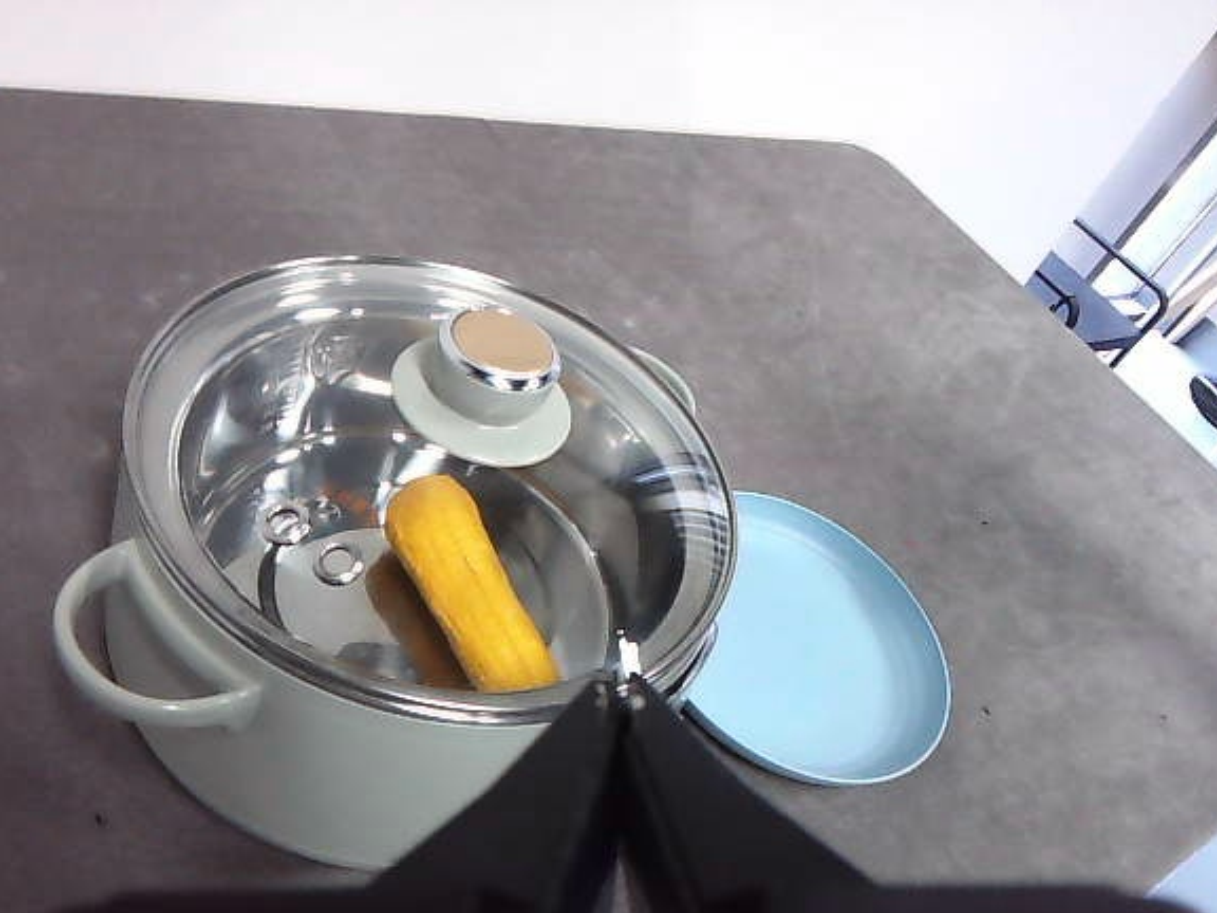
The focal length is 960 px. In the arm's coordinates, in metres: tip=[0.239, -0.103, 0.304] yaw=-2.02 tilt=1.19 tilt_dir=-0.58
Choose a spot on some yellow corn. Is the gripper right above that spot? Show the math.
Yellow corn: at (470, 582)
Going straight down, the gripper lands: below the image
Gap right in the image ≈ 0.002 m
Gap up in the image ≈ 0.197 m
Image right, in the arm's axes = (cos(yaw), sin(yaw)) = (cos(-2.02), sin(-2.02)) = (-0.434, -0.901)
Image up, in the arm's axes = (-sin(yaw), cos(yaw)) = (0.901, -0.434)
Move = gap right × image right + gap up × image up = 0.002 × (-0.434, -0.901) + 0.197 × (0.901, -0.434) = (0.177, -0.087) m
Goal = tip + move = (0.239, -0.103) + (0.177, -0.087) = (0.416, -0.190) m
Length of the move = √(0.177² + (-0.087)²) = 0.197 m
Lined up (within 0.02 m)? 0.197 ≥ 0.02, so no
